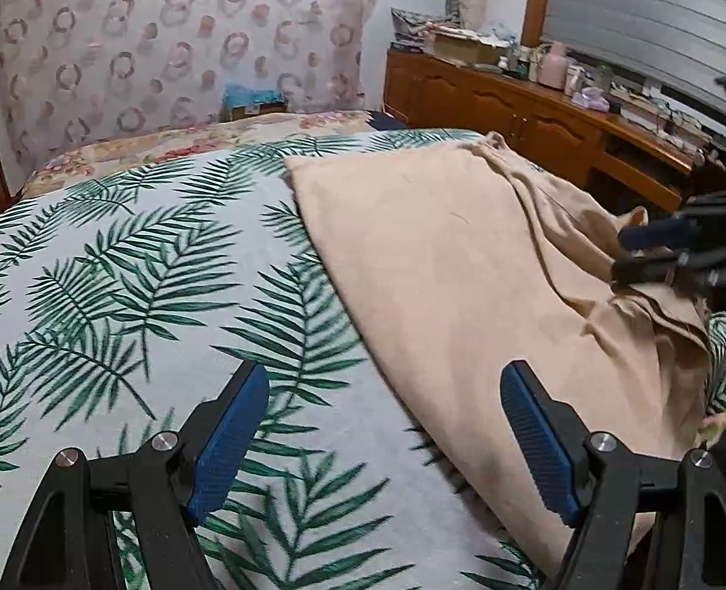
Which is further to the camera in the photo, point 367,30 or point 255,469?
point 367,30

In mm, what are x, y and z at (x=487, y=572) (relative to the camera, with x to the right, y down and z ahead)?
(43, 103, 104)

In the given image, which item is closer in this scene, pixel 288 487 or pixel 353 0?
pixel 288 487

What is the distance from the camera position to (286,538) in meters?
0.113

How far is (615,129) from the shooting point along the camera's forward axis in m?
0.977

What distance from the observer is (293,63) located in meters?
1.728

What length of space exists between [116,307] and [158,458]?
0.159 meters

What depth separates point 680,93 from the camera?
0.950 metres

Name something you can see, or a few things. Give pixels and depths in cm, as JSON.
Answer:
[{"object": "palm-leaf bedspread", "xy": [109, 277], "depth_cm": 20.5}]

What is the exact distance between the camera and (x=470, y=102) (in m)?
1.512

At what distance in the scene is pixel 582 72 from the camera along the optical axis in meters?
1.197

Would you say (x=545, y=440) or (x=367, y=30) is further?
(x=367, y=30)

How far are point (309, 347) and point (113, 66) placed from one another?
6.525ft

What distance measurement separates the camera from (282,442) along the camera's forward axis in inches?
5.64

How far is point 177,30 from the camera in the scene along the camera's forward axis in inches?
52.88

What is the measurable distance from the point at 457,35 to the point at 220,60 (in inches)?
47.37

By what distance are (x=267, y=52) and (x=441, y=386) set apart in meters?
2.051

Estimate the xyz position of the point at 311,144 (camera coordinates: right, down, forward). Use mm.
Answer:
(-59, -166, 390)
